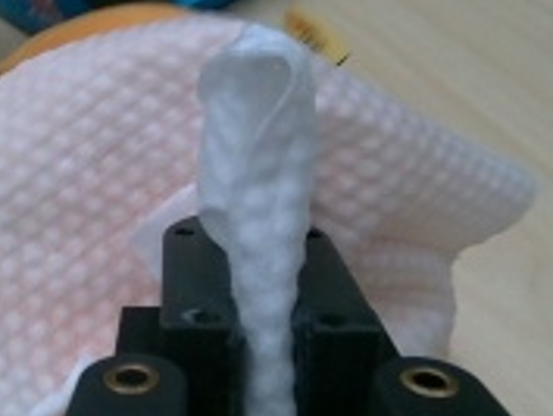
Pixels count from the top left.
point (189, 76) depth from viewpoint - 10.1 centimeters
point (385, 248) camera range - 12.3 centimeters
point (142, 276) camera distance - 10.2 centimeters
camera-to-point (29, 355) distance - 9.2 centimeters
